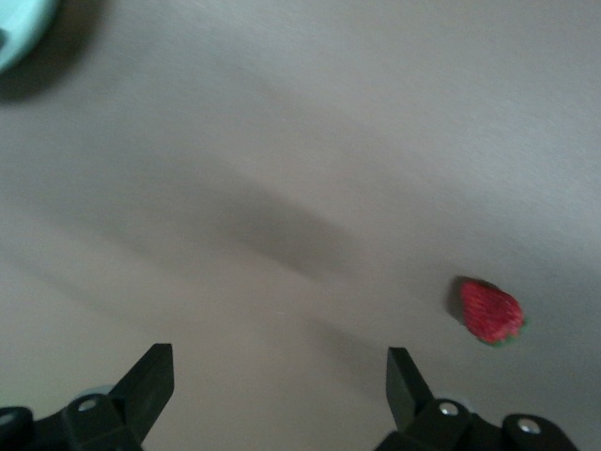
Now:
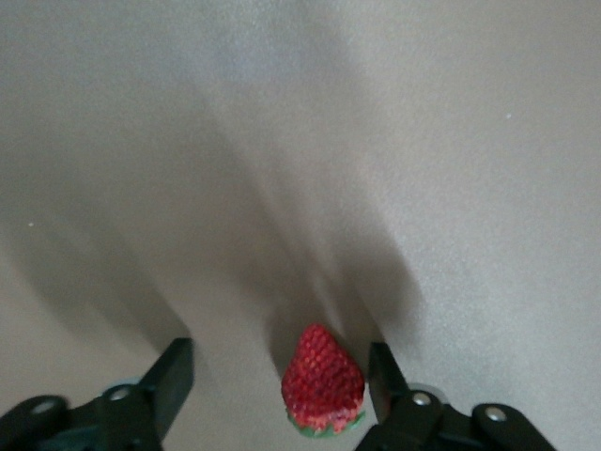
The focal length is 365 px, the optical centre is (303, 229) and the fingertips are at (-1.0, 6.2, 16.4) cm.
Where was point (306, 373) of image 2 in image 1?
[477, 312]
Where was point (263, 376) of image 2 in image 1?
[451, 328]
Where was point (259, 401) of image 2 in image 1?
[457, 343]
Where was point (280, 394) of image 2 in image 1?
[468, 331]
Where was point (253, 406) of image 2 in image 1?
[455, 348]
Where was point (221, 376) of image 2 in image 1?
[426, 341]
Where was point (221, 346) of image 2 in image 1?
[416, 324]
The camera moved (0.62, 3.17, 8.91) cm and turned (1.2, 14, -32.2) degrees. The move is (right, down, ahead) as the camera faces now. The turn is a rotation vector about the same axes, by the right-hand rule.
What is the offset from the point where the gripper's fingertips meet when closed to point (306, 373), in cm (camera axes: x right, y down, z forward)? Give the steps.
Same point in image 1: (477, 312)
Lens distortion: small
With the camera's turn undone = (477, 312) rotated by (-1.2, -14, 32.2) degrees = (315, 366)
Disparity in x = 315 - 306 = 9 px, too small to triangulate
Estimated depth ~ 13.4 cm
Right of the camera = (x - centre x) * depth / focal length = (306 - 303) * 13.4 / 365 = 0.1 cm
Down from the camera = (y - centre y) * depth / focal length = (373 - 229) * 13.4 / 365 = 5.3 cm
Offset = (right, down, depth) - fingertips = (0.1, 5.3, 13.4) - (-1.0, 6.2, 16.4) = (1.1, -0.9, -3.0) cm
Would closing now pinch that exact spot? maybe
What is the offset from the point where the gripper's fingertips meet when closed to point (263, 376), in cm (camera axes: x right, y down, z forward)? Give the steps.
Same point in image 1: (451, 328)
Lens distortion: small
With the camera's turn undone = (451, 328) rotated by (-1.2, -14, 32.2) degrees = (287, 369)
Disparity in x = 287 - 263 = 24 px
Pixels from centre = 287 - 303 = -16 px
Depth = (focal length * move right - pixels from centre * move ahead) / disparity = (365 * 0.62 - (-16) * 8.91) / 24 = (226.3 - (-142.56)) / 24 = 368.86 / 24 = 15.4 cm
Right of the camera = (x - centre x) * depth / focal length = (263 - 303) * 15.4 / 365 = -1.7 cm
Down from the camera = (y - centre y) * depth / focal length = (376 - 229) * 15.4 / 365 = 6.2 cm
Offset = (right, down, depth) - fingertips = (-1.7, 6.2, 15.4) - (-1.0, 6.2, 16.4) = (-0.7, 0.0, -1.0) cm
Would closing now pinch that exact spot? yes
